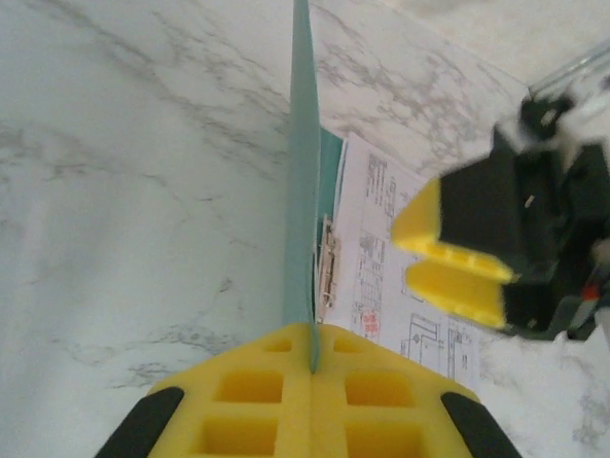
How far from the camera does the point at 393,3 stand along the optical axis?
0.579 meters

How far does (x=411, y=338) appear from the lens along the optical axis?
0.398m

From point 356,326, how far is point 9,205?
0.277 m

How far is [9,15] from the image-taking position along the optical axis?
11.25 inches

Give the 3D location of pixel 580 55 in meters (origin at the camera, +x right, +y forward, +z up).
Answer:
(0.500, 0.711, 0.315)

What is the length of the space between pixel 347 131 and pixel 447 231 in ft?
0.940

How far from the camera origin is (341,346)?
81 mm

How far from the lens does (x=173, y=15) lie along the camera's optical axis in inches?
14.40

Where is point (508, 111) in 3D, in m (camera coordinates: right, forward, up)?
(0.360, 0.699, 0.207)

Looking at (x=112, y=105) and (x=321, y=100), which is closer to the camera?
(x=112, y=105)

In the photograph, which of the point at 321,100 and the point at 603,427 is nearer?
the point at 321,100

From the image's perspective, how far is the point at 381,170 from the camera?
0.455 m

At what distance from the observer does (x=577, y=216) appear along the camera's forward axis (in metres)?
0.166

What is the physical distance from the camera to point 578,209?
0.167 meters

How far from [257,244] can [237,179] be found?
0.059m

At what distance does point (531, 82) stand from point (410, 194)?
50.5cm

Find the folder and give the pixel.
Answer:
[303, 183]

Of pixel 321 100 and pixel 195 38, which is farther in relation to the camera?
pixel 321 100
